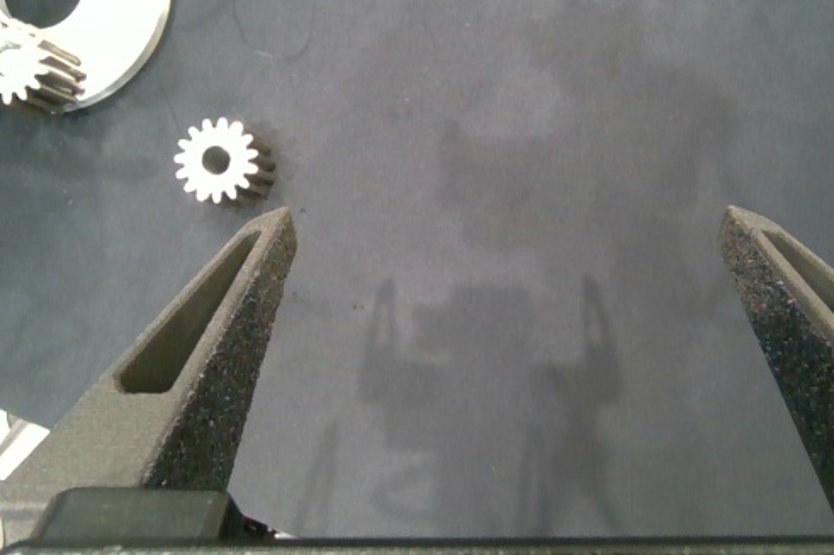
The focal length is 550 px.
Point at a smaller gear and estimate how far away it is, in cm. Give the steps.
Position in the image: (223, 158)
Edge pixels: (222, 203), (228, 122)
Apparent span = sqrt((228 - 222)^2 + (203 - 122)^2) = 81 px
Actual span ≈ 4.0 cm
Depth = focal length * actual span / apparent span = 550 * 4.0 / 81 = 27.2 cm
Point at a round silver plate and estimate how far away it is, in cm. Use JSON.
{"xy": [111, 31], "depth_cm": 29.7}
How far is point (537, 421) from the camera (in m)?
0.285
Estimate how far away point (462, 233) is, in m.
0.291
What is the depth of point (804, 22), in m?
0.290
